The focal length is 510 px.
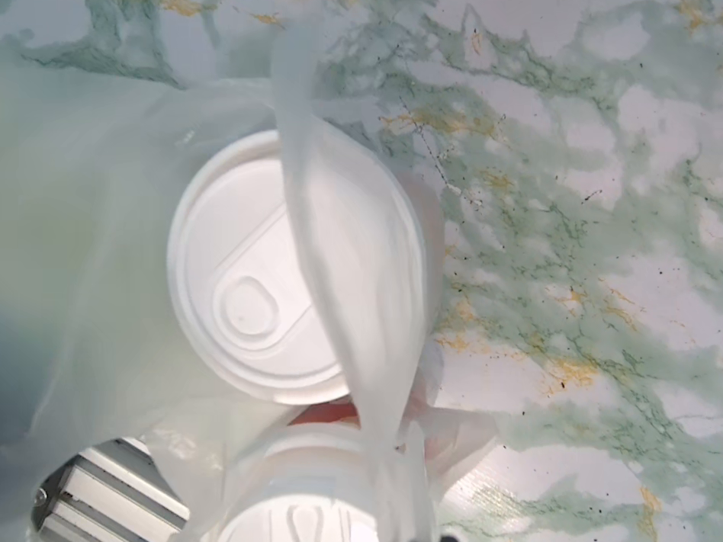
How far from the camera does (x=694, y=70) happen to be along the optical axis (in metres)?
0.300

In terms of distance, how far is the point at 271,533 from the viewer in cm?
16.8

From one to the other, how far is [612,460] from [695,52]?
252 millimetres

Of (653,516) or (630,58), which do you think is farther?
(653,516)

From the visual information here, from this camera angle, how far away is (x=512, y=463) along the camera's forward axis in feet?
1.123

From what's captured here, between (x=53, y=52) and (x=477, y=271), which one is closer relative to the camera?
(x=477, y=271)

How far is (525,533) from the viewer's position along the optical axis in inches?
13.63

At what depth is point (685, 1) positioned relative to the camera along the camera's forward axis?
29.7 cm

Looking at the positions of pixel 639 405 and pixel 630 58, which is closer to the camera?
pixel 630 58

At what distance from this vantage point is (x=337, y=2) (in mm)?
329

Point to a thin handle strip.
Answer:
[327,210]

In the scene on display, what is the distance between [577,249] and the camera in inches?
12.65

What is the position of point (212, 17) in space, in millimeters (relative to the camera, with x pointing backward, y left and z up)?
(-341, 92, 152)

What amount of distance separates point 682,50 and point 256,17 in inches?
10.55

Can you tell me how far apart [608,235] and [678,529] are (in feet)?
0.648

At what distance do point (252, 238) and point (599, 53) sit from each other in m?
0.263

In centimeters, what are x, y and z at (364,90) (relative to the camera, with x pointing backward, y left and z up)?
(-33.2, -0.5, 10.8)

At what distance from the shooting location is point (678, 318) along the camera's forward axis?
1.038ft
